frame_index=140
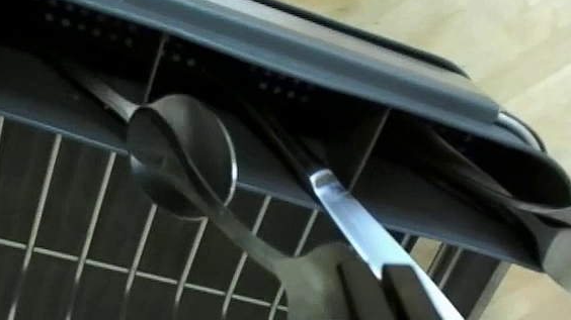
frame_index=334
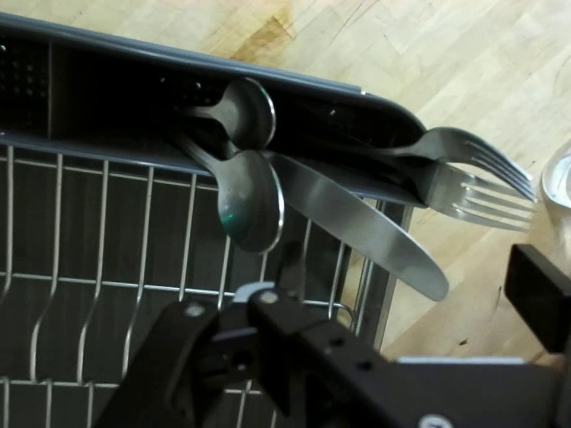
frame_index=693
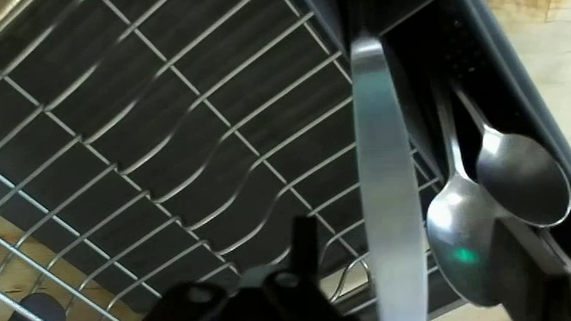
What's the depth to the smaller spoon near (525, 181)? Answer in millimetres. 255 mm.
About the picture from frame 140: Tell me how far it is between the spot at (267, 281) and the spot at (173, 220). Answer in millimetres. 71 mm.
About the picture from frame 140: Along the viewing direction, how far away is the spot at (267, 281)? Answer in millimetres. 451 mm.
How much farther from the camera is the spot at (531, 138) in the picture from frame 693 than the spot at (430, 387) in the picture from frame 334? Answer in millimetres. 193 mm.
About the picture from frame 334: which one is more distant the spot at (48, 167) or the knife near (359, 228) The spot at (48, 167).
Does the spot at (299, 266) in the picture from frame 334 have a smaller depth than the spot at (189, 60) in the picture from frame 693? Yes.
